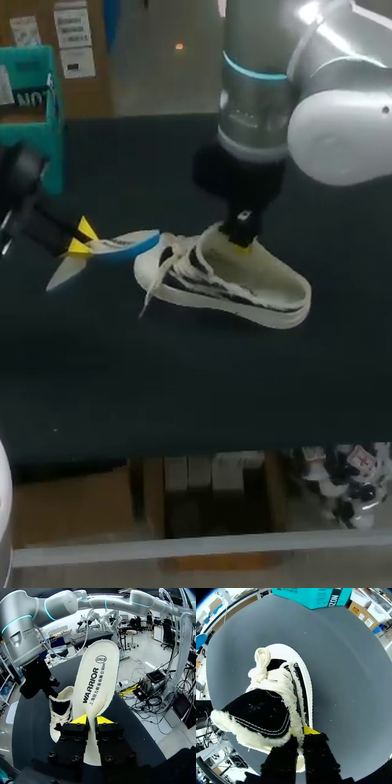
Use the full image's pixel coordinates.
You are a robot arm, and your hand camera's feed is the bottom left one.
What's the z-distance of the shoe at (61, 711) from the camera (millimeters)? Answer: About 271 mm.
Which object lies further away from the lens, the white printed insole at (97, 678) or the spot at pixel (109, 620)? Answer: It's the spot at pixel (109, 620).
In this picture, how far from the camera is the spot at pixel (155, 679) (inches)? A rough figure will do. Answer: It's roughly 36 in from the lens.
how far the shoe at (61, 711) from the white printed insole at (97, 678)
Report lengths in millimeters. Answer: It comes to 216 mm.
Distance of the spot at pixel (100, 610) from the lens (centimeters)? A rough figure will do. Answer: The camera is 286 cm from the spot at pixel (100, 610).
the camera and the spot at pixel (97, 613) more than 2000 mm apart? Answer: no
